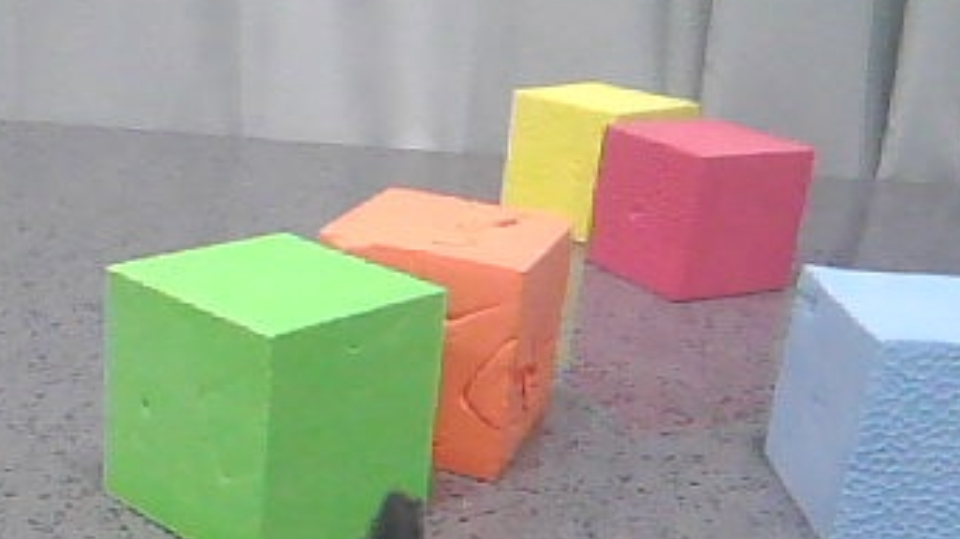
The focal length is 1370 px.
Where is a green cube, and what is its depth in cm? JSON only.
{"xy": [268, 360], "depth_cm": 30.0}
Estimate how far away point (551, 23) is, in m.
0.76
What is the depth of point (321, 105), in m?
0.78
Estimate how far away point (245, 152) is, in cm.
74.0
